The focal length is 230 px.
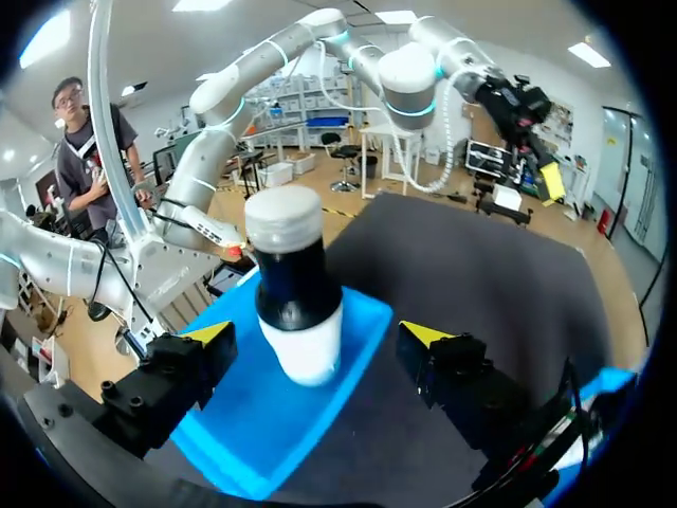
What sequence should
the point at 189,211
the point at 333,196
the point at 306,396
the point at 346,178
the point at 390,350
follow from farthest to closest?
the point at 346,178, the point at 333,196, the point at 189,211, the point at 390,350, the point at 306,396

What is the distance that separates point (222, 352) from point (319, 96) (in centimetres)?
457.3

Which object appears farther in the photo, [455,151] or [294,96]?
[294,96]

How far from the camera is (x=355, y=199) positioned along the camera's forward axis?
2.245 m

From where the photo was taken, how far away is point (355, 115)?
11.466 feet

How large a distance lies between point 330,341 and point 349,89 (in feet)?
13.833

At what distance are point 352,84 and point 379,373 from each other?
4.298m

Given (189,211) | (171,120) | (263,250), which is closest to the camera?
(263,250)

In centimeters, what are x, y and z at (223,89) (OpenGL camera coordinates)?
(-23.1, 35.7, -37.2)

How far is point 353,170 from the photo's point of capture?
276.3 centimetres

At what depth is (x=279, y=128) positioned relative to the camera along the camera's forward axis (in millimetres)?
2649

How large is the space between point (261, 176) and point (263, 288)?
279.2 cm

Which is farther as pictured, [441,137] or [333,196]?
[441,137]

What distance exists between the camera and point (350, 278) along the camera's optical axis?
34.3cm

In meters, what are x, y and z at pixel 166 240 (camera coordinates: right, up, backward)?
(-0.339, 0.015, -0.389)

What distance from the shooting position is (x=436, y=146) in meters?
3.257

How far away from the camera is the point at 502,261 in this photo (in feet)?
1.099

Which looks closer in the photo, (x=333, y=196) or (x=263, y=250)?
(x=263, y=250)

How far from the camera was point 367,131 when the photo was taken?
180.9cm

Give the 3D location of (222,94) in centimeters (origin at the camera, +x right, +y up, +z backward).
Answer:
(-23.3, 34.5, -37.8)

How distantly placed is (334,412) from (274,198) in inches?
6.01

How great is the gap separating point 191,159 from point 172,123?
553.5 centimetres

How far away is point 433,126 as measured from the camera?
309.1 centimetres
